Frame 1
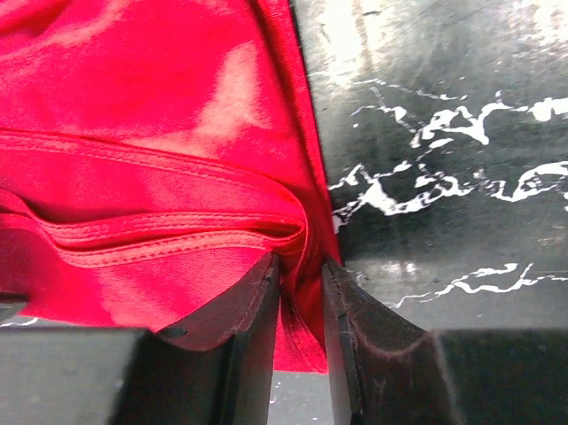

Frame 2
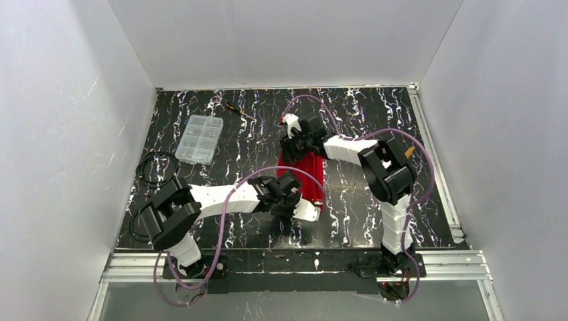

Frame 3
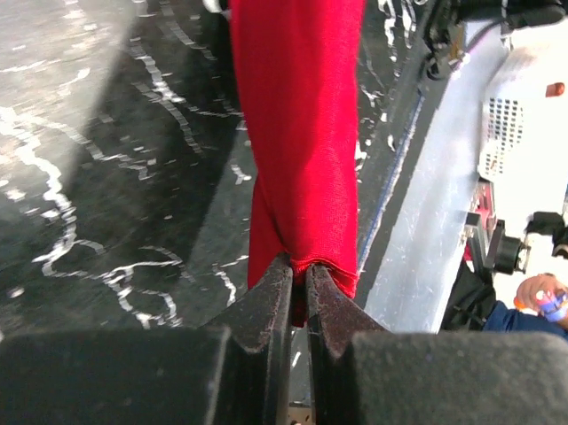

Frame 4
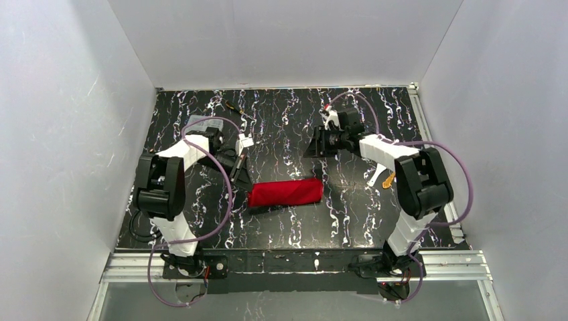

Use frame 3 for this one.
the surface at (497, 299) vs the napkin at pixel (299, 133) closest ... the napkin at pixel (299, 133)
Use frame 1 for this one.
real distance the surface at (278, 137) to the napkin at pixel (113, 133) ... 7.3 centimetres
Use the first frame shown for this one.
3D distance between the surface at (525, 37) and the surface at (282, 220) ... 9.6 centimetres
